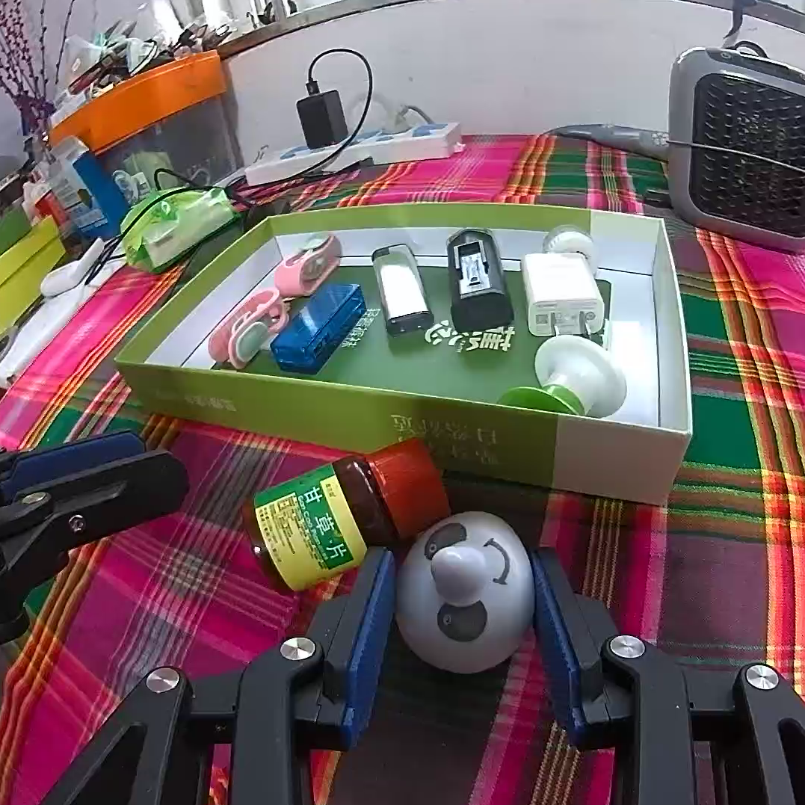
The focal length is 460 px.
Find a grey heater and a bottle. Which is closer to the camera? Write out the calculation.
Grey heater: pixel (752, 167), depth ≈ 20.1 cm
Bottle: pixel (312, 528), depth ≈ 11.4 cm
Comparison: 11.4 < 20.1
Closer to the camera: bottle
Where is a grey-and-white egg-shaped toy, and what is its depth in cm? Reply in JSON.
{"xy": [466, 582], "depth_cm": 10.3}
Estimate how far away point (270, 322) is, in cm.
21.3
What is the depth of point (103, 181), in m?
0.42
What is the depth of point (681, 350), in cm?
13.3
